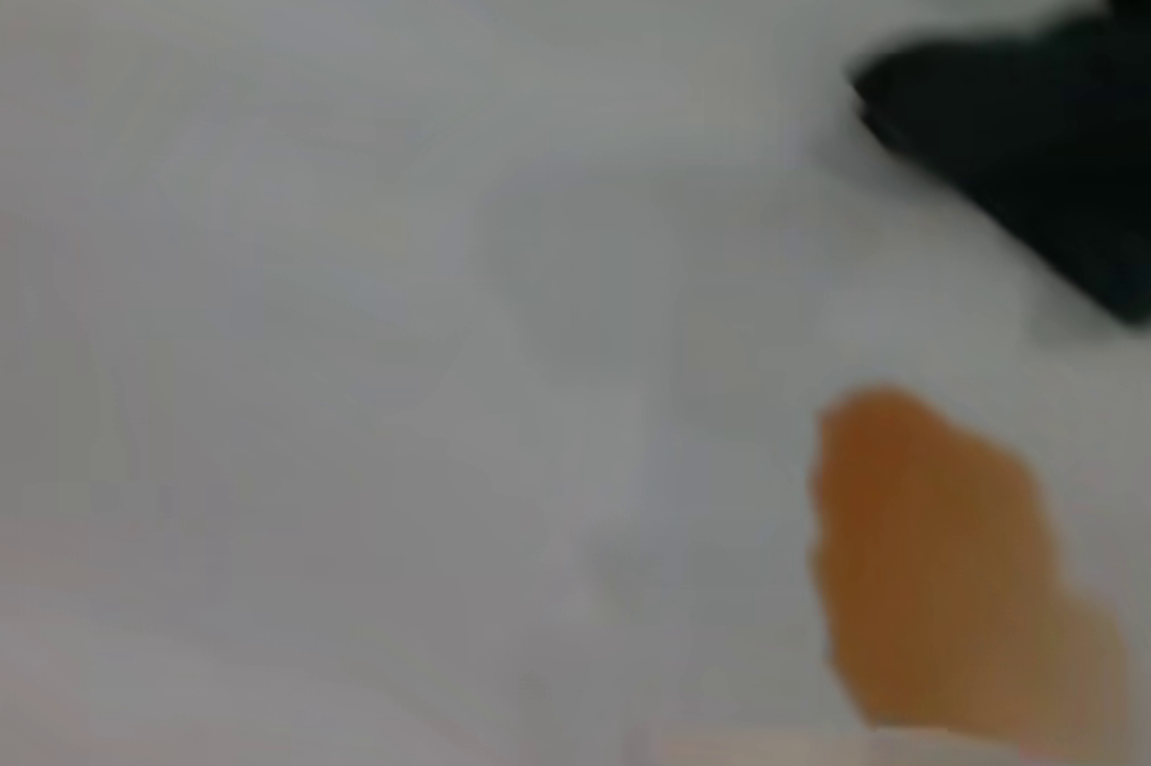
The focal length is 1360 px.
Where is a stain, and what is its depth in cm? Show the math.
Position in the image: (957, 626)
Endpoints: (971, 432), (971, 733)
Span in the image = 733 - 432 = 301 px
Physical span ≈ 7.2 cm
Distance = focal length × physical span / span in the image = 1360 × 7.2 / 301 = 32.5 cm
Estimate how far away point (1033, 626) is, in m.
0.298
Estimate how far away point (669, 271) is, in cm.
35.6
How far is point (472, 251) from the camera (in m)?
0.363
